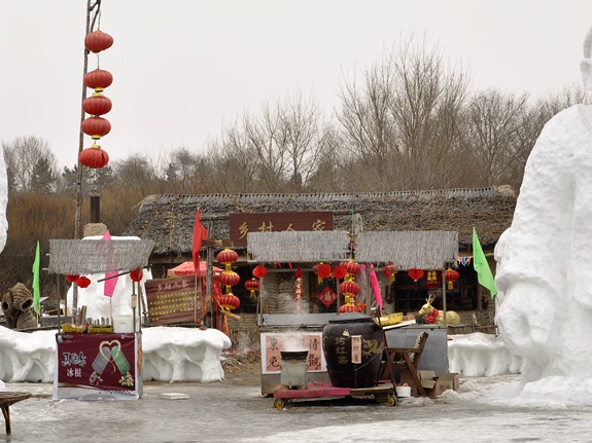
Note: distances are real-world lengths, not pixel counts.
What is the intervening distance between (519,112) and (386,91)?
6591 mm

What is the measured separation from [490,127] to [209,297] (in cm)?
2238

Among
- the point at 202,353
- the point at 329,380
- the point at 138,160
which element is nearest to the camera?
the point at 329,380

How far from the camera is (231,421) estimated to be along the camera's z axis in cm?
921

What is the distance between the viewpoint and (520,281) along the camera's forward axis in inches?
407

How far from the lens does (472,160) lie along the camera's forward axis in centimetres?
3433

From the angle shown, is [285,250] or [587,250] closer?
[587,250]

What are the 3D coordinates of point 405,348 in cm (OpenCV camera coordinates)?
(99, 116, 1122)

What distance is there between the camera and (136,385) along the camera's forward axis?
36.1ft

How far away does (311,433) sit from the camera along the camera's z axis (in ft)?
26.9

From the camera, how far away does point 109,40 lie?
20.6 meters

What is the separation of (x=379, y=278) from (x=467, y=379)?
7738mm

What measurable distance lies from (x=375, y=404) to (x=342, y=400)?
0.42m

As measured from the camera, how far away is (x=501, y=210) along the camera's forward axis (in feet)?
80.5

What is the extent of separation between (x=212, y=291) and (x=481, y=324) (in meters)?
8.09

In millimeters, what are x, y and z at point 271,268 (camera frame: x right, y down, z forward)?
(-431, 826, 21402)

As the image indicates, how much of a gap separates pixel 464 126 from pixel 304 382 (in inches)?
1044

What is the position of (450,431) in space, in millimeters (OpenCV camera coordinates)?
(1016, 1385, 8166)

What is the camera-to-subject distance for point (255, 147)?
119 ft

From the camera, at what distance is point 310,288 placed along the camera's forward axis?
23398mm

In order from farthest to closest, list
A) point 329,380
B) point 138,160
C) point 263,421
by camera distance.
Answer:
point 138,160 → point 329,380 → point 263,421

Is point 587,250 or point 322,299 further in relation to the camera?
point 322,299

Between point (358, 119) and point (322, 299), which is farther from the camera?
point (358, 119)
